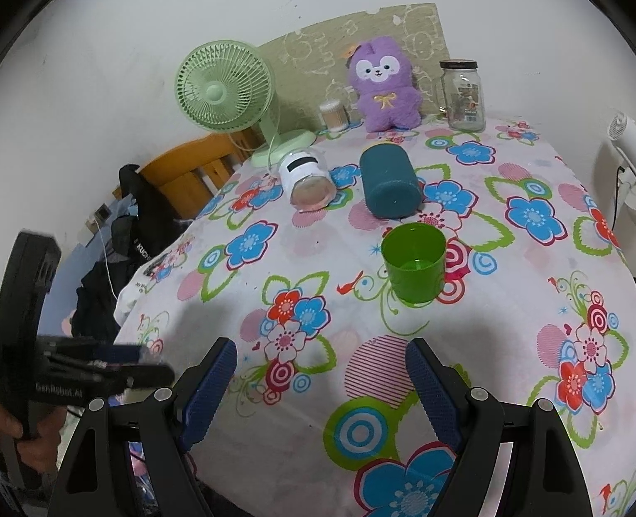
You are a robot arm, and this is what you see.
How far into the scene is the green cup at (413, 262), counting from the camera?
Approx. 8.7 in.
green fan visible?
Yes.
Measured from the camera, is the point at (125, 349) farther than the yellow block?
I don't see the yellow block anywhere in the frame.
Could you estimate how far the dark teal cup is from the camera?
Approx. 9.8 in.
